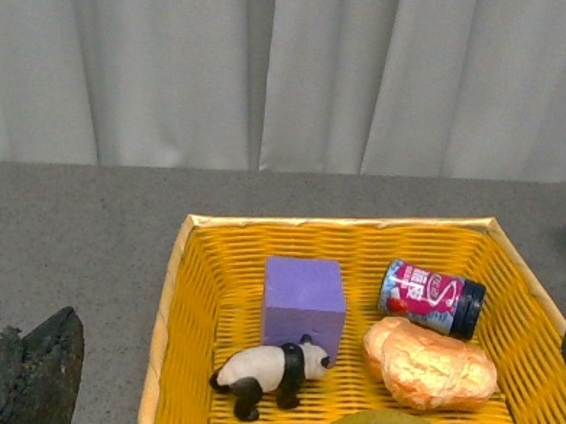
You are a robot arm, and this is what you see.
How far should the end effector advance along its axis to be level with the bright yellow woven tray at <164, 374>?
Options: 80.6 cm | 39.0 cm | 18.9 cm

18.9 cm

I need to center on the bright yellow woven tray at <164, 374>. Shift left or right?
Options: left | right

left

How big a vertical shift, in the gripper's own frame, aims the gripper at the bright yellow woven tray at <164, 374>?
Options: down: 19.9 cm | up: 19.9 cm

down: 19.9 cm

